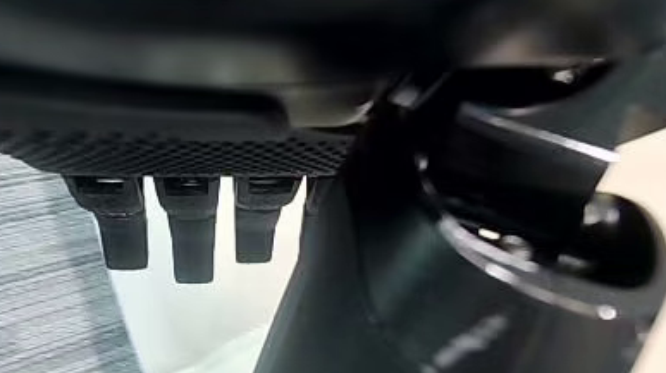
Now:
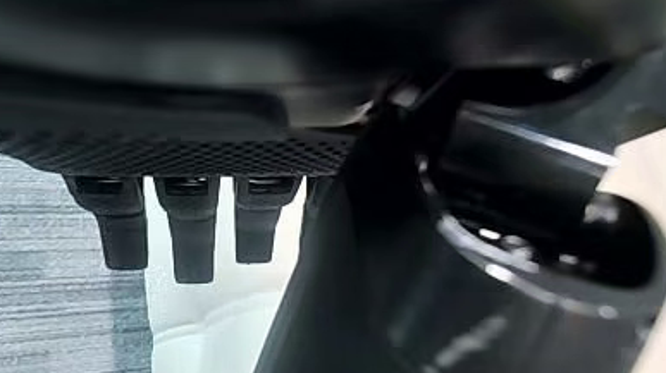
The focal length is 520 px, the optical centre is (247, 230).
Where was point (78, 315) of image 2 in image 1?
out of view
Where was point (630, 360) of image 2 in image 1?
on the gripper
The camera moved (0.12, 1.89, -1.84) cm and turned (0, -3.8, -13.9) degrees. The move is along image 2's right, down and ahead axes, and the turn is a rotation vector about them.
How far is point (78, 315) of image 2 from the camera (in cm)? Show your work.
In image 1: out of view, so can't triangulate
Depth: about 60.0 cm
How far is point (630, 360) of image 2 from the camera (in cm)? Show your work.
In image 1: it moves with the camera, so can't triangulate
Depth: about 6.4 cm
